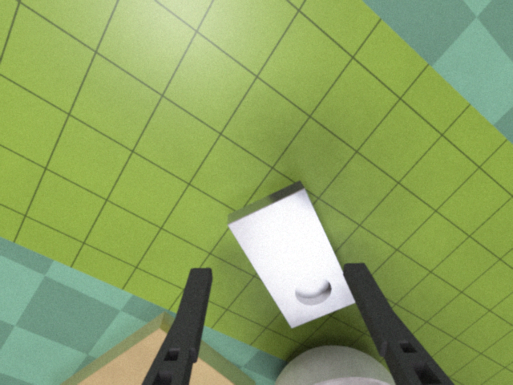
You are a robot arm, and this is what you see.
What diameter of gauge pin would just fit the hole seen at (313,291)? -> Around 2.5 cm.
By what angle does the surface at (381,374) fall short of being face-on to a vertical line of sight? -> Around 87°.
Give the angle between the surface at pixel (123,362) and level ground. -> Around 0°.
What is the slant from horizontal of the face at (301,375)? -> Around 84°.
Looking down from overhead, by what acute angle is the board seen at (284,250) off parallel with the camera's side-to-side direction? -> Around 64°.
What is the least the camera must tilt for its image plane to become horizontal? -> Around 23°.
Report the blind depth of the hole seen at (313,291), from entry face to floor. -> Around 0.7 cm.
